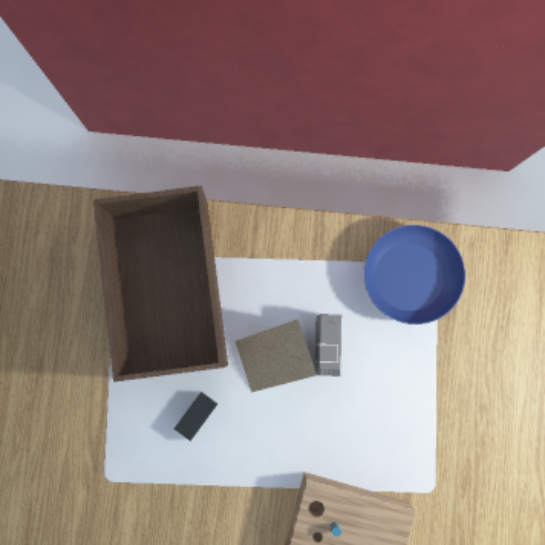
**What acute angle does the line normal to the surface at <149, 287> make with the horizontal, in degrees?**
90

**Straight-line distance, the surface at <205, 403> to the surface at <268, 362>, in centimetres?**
8.8

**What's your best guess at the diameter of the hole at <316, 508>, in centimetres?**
1.8

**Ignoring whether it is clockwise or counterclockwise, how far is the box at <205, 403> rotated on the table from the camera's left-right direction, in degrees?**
54

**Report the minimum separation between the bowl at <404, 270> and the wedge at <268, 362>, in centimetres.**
9.0

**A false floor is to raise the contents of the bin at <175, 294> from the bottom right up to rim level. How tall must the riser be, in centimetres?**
7.3

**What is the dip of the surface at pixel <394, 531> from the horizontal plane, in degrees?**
0

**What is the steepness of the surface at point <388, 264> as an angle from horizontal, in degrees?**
1

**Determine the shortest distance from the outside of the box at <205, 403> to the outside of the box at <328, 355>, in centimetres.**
12.1

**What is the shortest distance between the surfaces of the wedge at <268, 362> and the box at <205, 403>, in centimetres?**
4.2

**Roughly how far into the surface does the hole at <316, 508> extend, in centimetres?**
1.8

